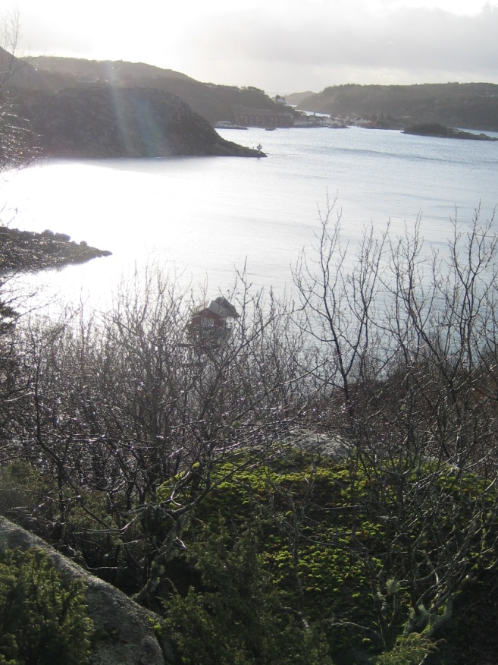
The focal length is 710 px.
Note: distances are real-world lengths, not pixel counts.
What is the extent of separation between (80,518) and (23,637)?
10.2 feet

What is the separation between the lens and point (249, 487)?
6.49 m

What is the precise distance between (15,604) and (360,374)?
936cm

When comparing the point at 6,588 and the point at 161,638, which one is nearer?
the point at 6,588

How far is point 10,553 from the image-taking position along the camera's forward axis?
11.8 ft

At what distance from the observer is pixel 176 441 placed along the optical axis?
7180mm

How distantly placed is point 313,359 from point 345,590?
573 inches

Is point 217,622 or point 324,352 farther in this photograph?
point 324,352

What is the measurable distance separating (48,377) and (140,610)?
6321 millimetres

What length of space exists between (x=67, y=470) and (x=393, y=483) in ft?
12.4

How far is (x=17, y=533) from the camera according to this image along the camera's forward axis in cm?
401

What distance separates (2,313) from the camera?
11222 millimetres

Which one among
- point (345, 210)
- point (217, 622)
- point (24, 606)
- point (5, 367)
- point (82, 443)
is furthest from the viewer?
point (345, 210)

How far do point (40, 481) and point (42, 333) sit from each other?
5.88 metres

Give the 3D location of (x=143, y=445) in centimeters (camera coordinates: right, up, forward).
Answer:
(-101, -108, 678)

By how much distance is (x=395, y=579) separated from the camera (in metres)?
4.70

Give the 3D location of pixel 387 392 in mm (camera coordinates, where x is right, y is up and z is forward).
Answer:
(2262, -985, 11465)

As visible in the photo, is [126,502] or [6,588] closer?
[6,588]

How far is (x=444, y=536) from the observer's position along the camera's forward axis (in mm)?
5715

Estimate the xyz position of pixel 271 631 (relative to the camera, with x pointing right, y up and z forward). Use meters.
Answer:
(0.12, -1.58, 3.72)

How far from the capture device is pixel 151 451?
272 inches

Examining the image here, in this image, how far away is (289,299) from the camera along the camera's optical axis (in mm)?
29804

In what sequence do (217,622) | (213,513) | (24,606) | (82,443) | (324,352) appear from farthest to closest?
(324,352) → (82,443) → (213,513) → (217,622) → (24,606)
